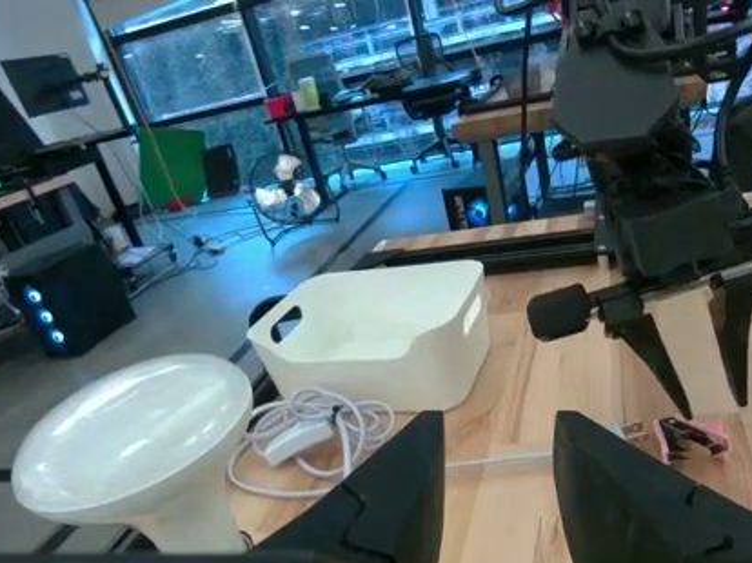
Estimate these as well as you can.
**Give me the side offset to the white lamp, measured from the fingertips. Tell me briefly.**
Estimate: 0.131 metres to the left.

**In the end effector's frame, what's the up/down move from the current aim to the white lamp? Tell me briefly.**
Approximately 0.063 metres down.

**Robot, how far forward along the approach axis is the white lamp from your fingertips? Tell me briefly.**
Roughly 0.089 metres.

